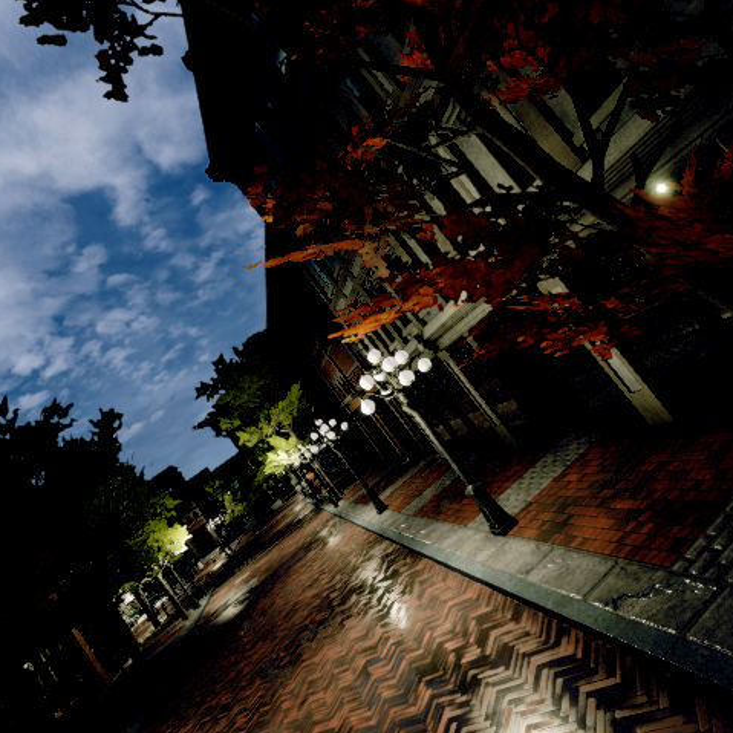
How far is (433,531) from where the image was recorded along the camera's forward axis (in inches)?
416

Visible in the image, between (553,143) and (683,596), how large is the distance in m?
5.34

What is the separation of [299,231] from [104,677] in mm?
26346

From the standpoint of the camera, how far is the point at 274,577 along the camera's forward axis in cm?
1931

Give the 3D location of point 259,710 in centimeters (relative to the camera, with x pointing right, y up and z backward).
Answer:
(-190, -606, -858)

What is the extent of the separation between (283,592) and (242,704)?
21.0ft

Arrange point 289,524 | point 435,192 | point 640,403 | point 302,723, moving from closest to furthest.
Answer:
point 302,723, point 640,403, point 435,192, point 289,524

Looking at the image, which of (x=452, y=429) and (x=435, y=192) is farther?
(x=452, y=429)

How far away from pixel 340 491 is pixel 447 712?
73.9ft

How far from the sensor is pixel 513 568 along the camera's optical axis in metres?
6.79

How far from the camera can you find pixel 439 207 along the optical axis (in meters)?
9.43

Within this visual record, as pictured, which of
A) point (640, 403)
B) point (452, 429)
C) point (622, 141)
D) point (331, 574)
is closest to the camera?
point (622, 141)

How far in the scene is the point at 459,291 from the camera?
8.73 feet

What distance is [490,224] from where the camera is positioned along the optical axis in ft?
9.52

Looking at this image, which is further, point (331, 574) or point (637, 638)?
point (331, 574)

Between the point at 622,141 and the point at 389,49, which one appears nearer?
the point at 622,141

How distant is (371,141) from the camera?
6.60 metres

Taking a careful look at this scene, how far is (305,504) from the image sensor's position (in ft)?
132

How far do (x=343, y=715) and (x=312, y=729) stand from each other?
23.6 inches

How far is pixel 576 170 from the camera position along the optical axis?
6.41m

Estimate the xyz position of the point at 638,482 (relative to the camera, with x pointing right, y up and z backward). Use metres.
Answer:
(3.64, -1.56, -6.68)

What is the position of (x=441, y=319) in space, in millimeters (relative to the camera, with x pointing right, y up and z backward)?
(1703, 1090, -11299)

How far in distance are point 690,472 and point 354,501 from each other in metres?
17.7
